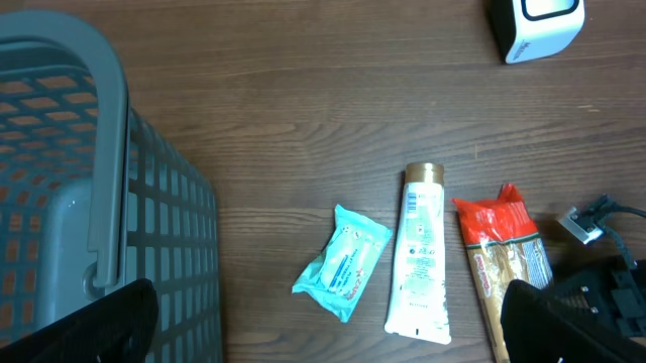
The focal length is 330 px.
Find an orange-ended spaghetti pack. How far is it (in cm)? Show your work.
Pixel: (506, 252)
Edges: (475, 282), (547, 261)
Size in the image = sqrt((547 - 475)^2 + (282 - 261)^2) = 75 px
Physical size: about 8.7 cm
Distance from the camera = focal length * physical size / size in the image = 330 * 8.7 / 75 = 38.3 cm
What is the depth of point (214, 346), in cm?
36.2
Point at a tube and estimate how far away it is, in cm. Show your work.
Pixel: (418, 316)
Edges: (417, 163), (417, 338)
Size in the image = 338 - 163 = 175 px
Physical size: about 21.1 cm
Distance from the camera = focal length * physical size / size in the image = 330 * 21.1 / 175 = 39.8 cm
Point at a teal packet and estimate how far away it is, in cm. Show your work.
Pixel: (333, 278)
Edges: (320, 304), (367, 217)
Size in the image = sqrt((367 - 320)^2 + (304 - 217)^2) = 99 px
Physical size: about 12.3 cm
Distance from the camera = focal length * physical size / size in the image = 330 * 12.3 / 99 = 41.0 cm
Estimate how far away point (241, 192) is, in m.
0.461
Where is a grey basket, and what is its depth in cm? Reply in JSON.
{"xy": [108, 207], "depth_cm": 17.1}
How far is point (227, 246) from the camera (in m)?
0.447
